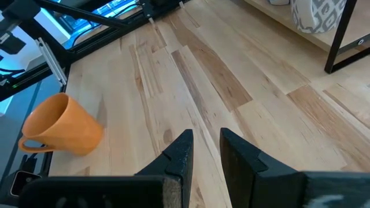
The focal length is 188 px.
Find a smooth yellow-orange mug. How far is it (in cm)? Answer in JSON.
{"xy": [61, 127], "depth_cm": 29.0}
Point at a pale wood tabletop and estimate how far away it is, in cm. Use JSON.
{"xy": [232, 109], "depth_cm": 30.6}
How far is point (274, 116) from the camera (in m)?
0.275
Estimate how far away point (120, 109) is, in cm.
40.1
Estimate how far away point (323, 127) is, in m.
0.242
